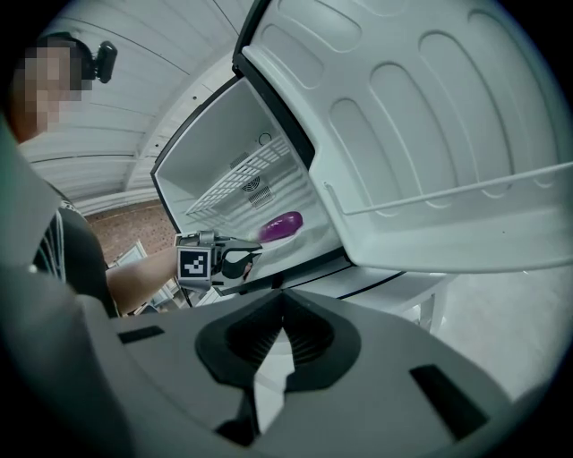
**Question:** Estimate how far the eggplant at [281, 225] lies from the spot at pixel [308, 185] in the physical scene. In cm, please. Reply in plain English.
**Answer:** approx 21.1 centimetres

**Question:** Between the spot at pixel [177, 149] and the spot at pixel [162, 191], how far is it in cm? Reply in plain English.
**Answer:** Just about 13.6 centimetres.

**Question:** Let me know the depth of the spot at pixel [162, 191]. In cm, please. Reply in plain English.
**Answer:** The camera is 32.6 centimetres from the spot at pixel [162, 191].

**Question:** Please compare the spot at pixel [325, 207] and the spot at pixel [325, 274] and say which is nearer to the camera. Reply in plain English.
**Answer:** The spot at pixel [325, 207] is closer.

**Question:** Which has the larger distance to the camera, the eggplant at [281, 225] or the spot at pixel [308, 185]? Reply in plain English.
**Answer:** I think the spot at pixel [308, 185].

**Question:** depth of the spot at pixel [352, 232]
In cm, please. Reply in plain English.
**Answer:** That's 15.4 centimetres.

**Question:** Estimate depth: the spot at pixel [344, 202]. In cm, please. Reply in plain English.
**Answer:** Somewhere near 14.9 centimetres.

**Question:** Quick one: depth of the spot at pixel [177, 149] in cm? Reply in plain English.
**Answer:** It's 30.3 centimetres away.

